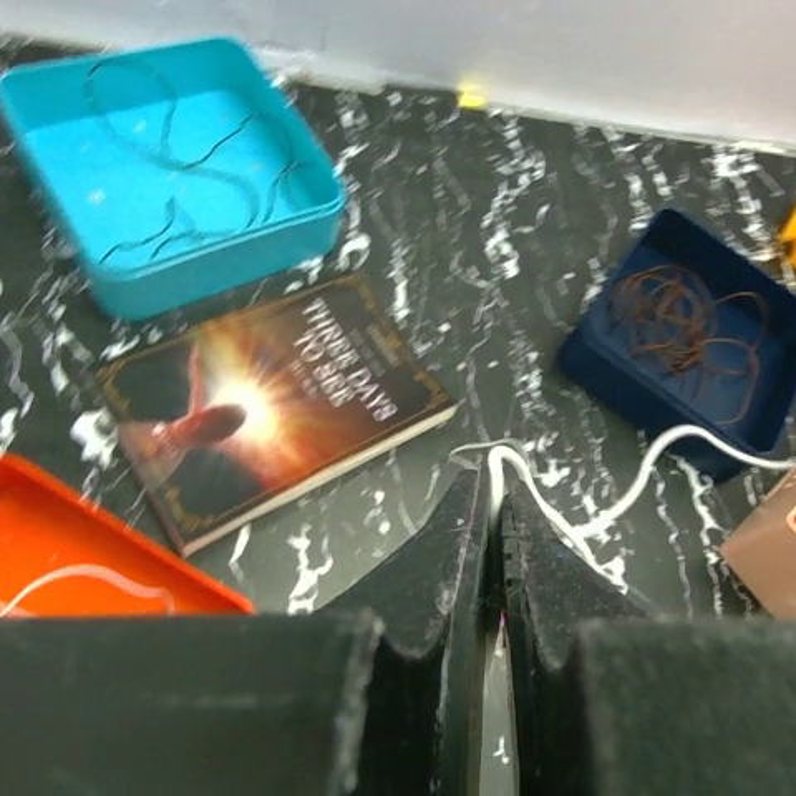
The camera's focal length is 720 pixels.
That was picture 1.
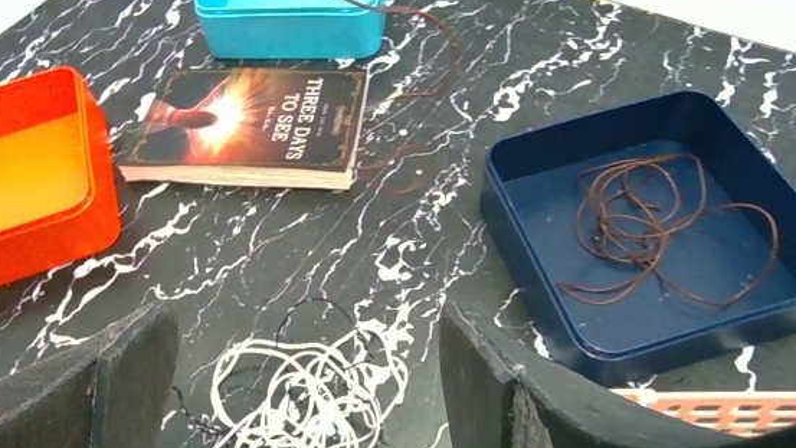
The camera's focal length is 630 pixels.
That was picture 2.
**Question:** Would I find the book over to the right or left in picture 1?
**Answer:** left

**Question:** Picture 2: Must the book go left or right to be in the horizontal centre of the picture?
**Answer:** right

